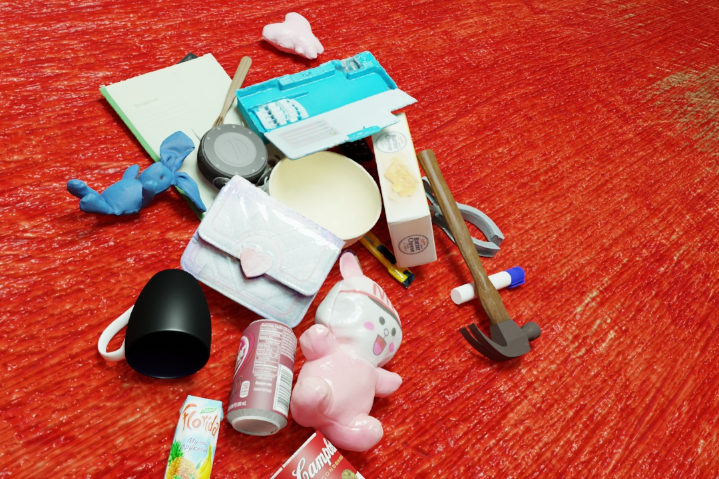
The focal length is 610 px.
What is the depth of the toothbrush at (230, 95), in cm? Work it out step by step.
Edge pixels: (248, 56), (217, 126)
Actual span across the line of sight ≈ 11.1 cm
Apparent span = √((248 − 217)² + (126 − 56)²) = 77 px
Depth = focal length × actual span ÷ apparent span = 610 × 11.1 ÷ 77 = 87.9 cm
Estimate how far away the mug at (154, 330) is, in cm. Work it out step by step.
Edge pixels: (98, 340), (211, 340)
Actual span across the line of sight ≈ 12.1 cm
Apparent span = 211 − 98 = 113 px
Depth = focal length × actual span ÷ apparent span = 610 × 12.1 ÷ 113 = 65.3 cm
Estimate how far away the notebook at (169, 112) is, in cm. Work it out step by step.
Edge pixels: (113, 83), (209, 206)
Actual span across the line of sight ≈ 21.9 cm
Apparent span = √((209 − 113)² + (206 − 83)²) = 156 px
Depth = focal length × actual span ÷ apparent span = 610 × 21.9 ÷ 156 = 85.6 cm
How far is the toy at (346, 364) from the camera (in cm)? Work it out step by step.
Edge pixels: (354, 254), (295, 421)
Actual span across the line of sight ≈ 20.5 cm
Apparent span = √((354 − 295)² + (421 − 254)²) = 177 px
Depth = focal length × actual span ÷ apparent span = 610 × 20.5 ÷ 177 = 70.6 cm
